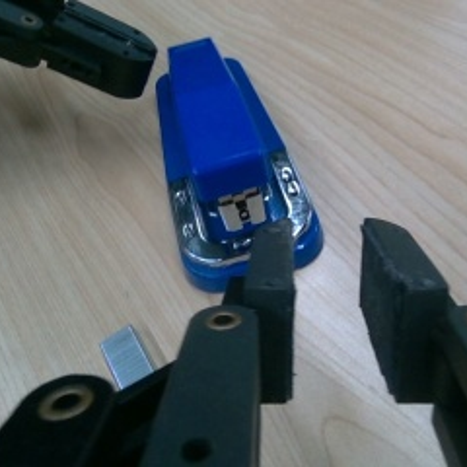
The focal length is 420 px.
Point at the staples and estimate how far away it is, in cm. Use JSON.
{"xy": [125, 353], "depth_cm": 15.1}
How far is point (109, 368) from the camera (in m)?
0.150
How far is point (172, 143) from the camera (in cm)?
20.2
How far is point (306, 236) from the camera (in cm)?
16.7
